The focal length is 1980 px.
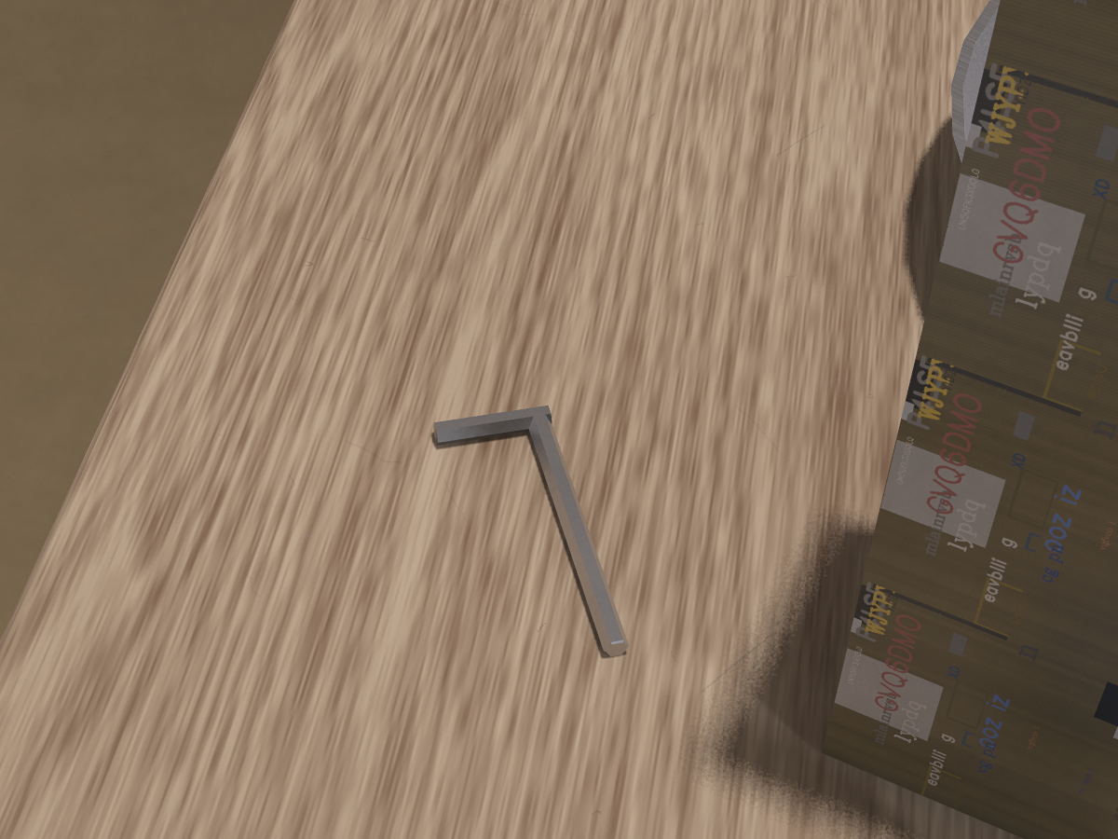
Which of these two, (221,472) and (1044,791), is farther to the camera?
(221,472)

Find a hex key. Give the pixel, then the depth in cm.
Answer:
(562, 502), 45.6 cm

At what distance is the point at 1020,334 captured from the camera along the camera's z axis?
0.320m

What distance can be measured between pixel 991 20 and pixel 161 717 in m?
0.286

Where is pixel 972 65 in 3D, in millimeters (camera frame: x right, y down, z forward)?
(108, -92, 517)

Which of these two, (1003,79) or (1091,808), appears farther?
(1091,808)

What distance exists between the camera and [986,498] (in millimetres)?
346

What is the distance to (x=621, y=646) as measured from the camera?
16.90 inches

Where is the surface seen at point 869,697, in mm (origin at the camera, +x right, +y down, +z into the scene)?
(62, 56, 396)

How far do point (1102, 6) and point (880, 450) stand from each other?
213mm

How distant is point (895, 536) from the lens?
14.29 inches

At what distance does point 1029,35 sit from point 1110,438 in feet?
0.245

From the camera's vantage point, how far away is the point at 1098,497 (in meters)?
0.334

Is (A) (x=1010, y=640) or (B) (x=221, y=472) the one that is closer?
(A) (x=1010, y=640)

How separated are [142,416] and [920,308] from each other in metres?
0.200

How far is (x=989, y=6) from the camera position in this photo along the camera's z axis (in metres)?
0.534

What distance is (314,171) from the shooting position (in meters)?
0.544

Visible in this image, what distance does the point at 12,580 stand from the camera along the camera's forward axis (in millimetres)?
1311
